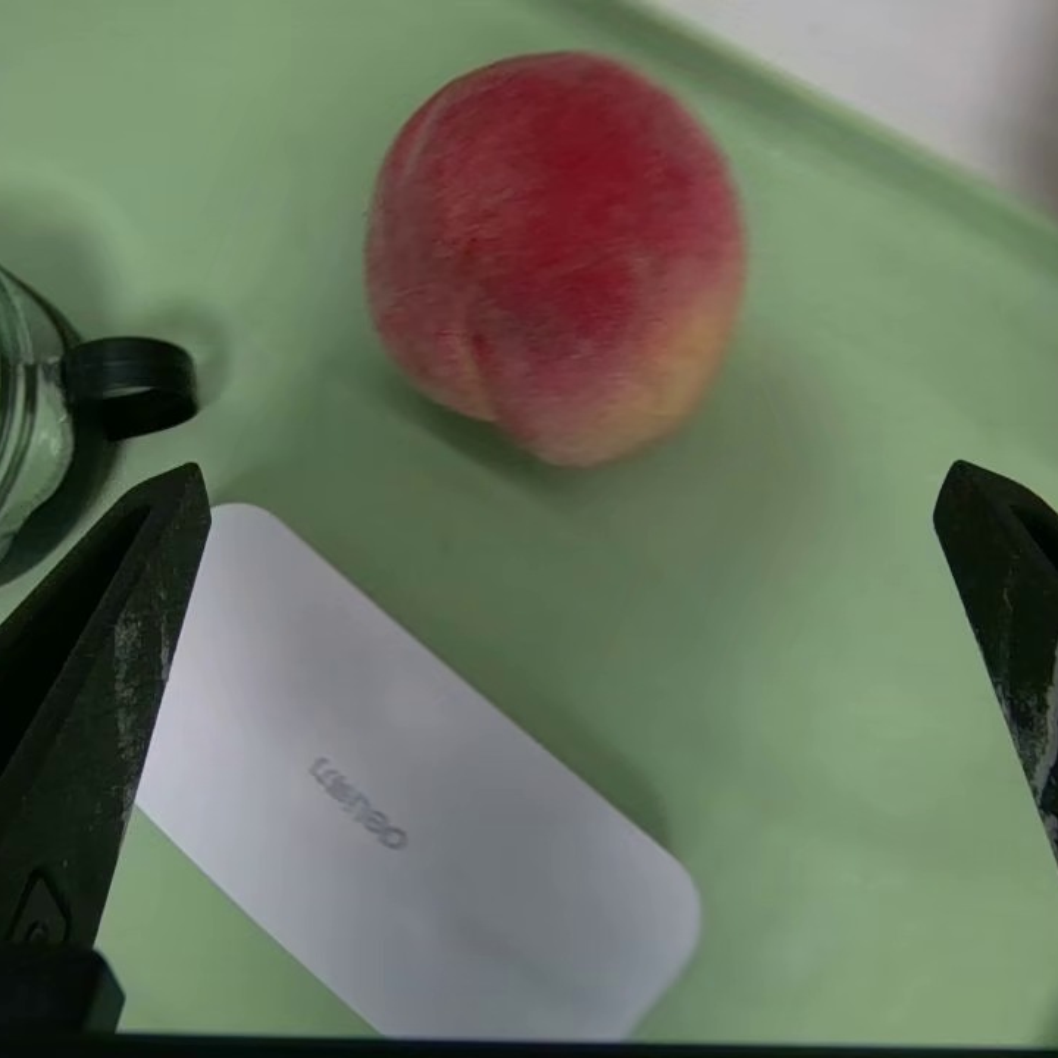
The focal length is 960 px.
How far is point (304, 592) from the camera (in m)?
0.190
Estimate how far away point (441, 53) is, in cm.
23.3
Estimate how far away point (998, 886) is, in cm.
19.8
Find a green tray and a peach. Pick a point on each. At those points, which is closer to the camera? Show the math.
Green tray: pixel (685, 600), depth ≈ 21.1 cm
Peach: pixel (554, 262), depth ≈ 15.4 cm
Comparison: 15.4 < 21.1
Closer to the camera: peach
